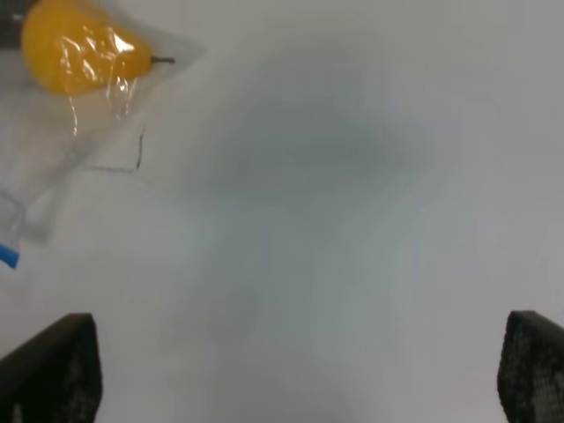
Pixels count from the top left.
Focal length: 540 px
| L/R of the pear at pixel (76, 49) w.r.t. gripper | left |
| the pear at pixel (76, 49) vertical offset from gripper line, tool frame | 3 cm up |
| the pear at pixel (76, 49) z distance from camera | 41 cm |
